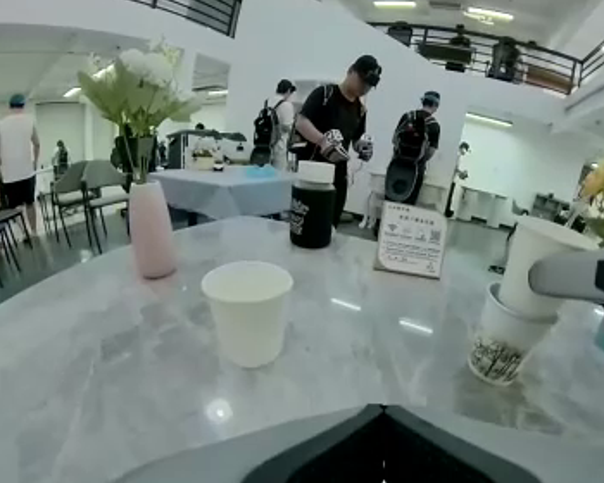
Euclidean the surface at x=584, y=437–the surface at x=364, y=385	8.4 in
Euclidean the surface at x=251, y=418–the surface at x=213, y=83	208.6 in
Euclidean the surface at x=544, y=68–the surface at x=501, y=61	31.5 in
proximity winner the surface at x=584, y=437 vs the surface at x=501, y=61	The surface at x=584, y=437
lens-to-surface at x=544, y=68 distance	115.6 in
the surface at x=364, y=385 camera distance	7.8 in
